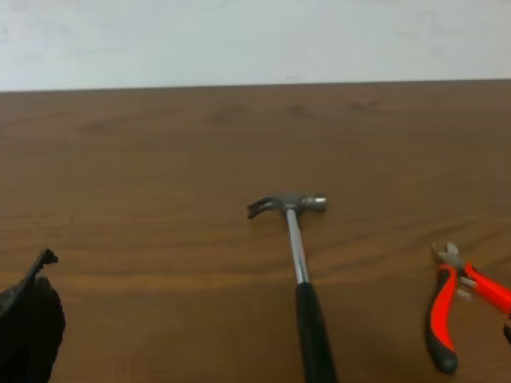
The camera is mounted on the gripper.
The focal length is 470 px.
Along the approach axis only, how far from the fingertips to the hammer, in centimetres? Return JSON. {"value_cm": 11.3}
how far sideways is the hammer from the tool tip
I need it in centimetres. Return JSON. Positive means left. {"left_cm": -1.9}
Per the end effector's camera, does it need to go up or down to point at the hammer? Return JSON. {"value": "down"}
